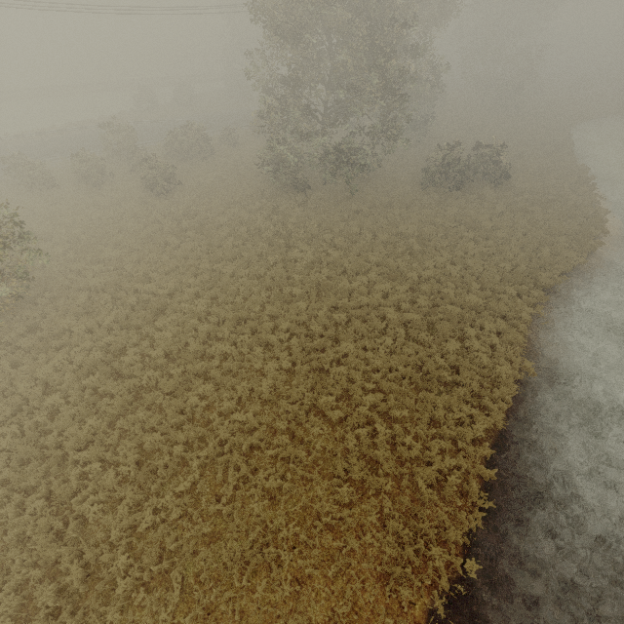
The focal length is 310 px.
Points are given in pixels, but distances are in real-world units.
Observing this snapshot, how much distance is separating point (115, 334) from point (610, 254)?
2873 cm

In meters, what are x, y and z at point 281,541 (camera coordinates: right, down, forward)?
(-0.89, 6.64, 9.02)

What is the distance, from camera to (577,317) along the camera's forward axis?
1575 centimetres

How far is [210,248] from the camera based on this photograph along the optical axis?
19.4 m

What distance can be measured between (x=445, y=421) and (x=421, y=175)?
74.6 ft

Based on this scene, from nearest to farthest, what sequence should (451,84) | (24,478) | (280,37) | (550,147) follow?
(24,478) < (280,37) < (550,147) < (451,84)

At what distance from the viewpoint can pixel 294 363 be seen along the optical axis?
13.5 metres

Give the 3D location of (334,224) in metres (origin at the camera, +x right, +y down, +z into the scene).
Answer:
(1.58, -6.00, 21.47)

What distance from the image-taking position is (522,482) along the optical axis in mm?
10227

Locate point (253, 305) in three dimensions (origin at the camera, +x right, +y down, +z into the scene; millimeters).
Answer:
(-2886, -315, 15523)

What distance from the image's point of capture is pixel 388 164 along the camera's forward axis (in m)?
29.3

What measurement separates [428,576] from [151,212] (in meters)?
24.4

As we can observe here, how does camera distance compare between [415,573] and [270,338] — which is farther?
[270,338]

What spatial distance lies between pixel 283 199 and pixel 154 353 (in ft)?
51.3

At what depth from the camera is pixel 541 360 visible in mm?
13742

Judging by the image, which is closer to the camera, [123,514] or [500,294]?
[123,514]

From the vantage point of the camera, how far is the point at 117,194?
2420 cm

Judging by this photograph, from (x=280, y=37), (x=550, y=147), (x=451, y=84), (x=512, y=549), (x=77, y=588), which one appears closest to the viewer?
(x=77, y=588)

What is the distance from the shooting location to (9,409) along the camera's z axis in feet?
37.6

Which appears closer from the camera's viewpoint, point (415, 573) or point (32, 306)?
point (415, 573)

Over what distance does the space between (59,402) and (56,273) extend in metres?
9.33
